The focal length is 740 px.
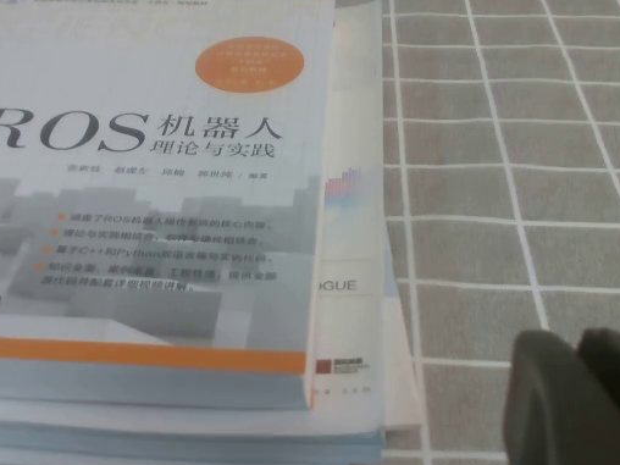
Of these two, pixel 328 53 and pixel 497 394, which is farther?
pixel 328 53

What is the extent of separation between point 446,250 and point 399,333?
0.171 ft

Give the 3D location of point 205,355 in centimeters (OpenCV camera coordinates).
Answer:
(-3.2, 3.7, 22.2)

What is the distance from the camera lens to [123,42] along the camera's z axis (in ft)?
1.189

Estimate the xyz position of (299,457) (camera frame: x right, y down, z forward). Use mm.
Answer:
(-3, 71, 231)

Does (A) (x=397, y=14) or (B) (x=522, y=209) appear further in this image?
(A) (x=397, y=14)

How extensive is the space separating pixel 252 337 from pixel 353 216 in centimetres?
9.2

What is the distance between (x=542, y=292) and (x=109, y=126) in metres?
0.188

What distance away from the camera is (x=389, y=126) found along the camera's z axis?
378 mm

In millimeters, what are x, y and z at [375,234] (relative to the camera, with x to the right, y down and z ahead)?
(26, 1, 295)

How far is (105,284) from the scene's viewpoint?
0.242 meters

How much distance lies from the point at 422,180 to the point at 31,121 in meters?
0.175

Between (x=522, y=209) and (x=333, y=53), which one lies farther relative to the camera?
(x=333, y=53)

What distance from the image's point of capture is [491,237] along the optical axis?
0.316 metres

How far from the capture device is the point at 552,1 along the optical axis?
478mm

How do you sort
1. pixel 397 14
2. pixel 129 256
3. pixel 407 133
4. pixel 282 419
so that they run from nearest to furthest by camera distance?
pixel 282 419 < pixel 129 256 < pixel 407 133 < pixel 397 14

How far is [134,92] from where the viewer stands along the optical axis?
329 mm

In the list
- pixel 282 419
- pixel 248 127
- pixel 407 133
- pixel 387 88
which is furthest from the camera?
pixel 387 88

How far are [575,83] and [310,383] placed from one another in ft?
0.851

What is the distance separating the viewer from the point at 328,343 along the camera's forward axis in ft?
0.828

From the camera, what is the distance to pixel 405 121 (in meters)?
0.381

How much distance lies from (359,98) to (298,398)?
0.603ft

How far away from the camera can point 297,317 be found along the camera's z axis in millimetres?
234
